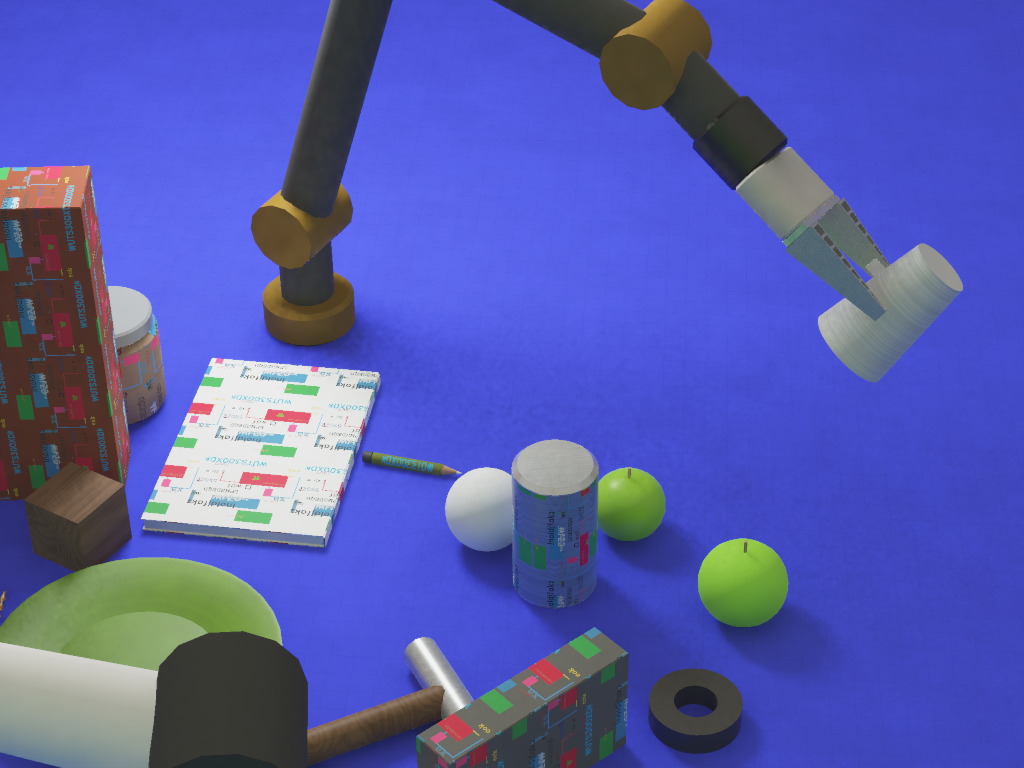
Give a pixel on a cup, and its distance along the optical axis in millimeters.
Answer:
(903,319), 1663 millimeters

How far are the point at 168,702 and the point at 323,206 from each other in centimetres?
94.5

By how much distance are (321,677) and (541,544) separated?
194mm

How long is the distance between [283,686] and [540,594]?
0.681 m

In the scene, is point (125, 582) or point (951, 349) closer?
point (125, 582)

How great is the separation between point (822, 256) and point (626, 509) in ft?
0.851

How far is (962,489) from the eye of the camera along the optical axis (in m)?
1.828

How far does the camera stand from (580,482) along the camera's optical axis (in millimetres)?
1648

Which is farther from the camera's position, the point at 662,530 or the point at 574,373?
the point at 574,373

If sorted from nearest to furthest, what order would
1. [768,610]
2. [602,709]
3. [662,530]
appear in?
[602,709], [768,610], [662,530]

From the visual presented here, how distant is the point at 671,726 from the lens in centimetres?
158.8

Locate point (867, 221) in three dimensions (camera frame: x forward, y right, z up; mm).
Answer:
(2156, 348, 159)

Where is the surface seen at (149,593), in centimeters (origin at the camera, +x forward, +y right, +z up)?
(172.0, -28.3, -16.3)

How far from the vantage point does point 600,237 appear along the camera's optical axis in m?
2.137

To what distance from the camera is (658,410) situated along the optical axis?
1917 millimetres

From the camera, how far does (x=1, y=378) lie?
1750mm

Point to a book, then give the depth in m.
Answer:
(264, 453), 1.854 m

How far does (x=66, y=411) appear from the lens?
1772 mm

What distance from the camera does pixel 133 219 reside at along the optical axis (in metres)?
2.170
